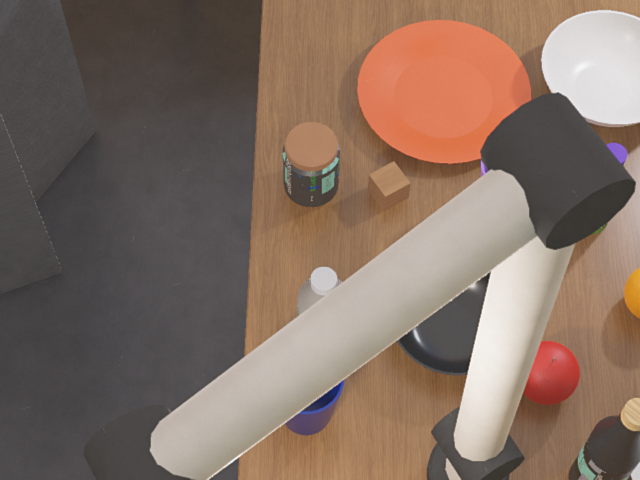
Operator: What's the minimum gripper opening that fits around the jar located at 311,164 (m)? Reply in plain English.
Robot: The physical width of the jar located at 311,164 comes out to 0.07 meters.
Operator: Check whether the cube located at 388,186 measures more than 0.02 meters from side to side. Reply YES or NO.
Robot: YES
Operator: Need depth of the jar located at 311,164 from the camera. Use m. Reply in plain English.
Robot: From the viewpoint of this photo, the jar located at 311,164 is 1.55 meters away.
